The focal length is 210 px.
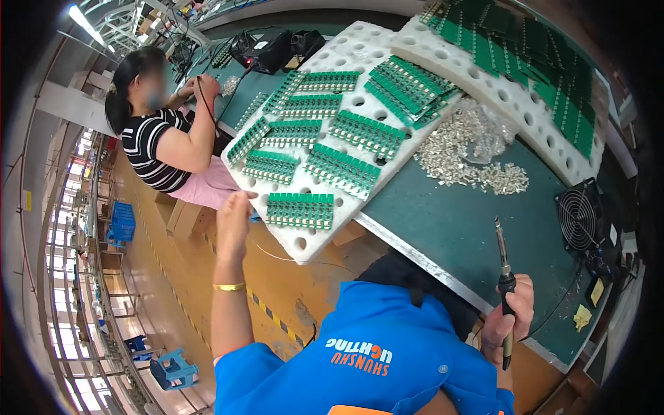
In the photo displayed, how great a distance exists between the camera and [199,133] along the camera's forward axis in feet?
1.68

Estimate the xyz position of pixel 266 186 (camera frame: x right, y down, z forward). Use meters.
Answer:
(-0.129, -0.051, 0.432)

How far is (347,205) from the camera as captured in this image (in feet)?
1.20

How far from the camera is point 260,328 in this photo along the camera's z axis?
1.32 m

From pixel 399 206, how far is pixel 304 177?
7.28 inches

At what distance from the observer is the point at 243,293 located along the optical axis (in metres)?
0.31

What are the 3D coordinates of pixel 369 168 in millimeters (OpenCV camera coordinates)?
(73, -74, 360)

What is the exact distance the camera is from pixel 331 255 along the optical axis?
115.4cm

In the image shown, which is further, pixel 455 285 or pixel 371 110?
pixel 371 110

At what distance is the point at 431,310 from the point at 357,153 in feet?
1.11

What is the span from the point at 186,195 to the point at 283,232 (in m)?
0.66

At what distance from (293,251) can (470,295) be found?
343 millimetres

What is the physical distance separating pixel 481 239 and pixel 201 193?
0.97 m

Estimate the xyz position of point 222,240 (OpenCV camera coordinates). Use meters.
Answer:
(-0.163, 0.046, 0.299)

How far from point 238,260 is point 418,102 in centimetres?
40.9

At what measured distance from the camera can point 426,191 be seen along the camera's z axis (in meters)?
0.35

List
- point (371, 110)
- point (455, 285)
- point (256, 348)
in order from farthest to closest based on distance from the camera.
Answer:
point (371, 110) → point (455, 285) → point (256, 348)

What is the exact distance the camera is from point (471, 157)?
0.31 m

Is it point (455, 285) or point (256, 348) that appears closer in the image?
point (256, 348)

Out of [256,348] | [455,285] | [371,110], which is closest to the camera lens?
[256,348]

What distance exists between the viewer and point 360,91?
1.299 feet

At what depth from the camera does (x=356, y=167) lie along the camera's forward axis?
0.37 metres
